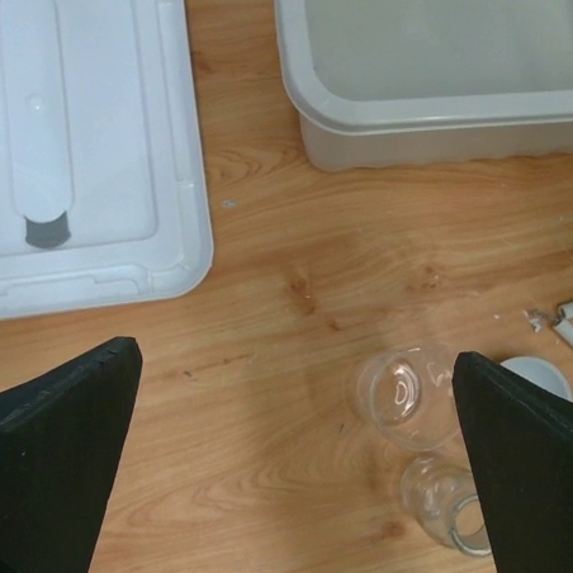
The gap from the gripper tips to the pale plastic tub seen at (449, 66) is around 33.0 cm.
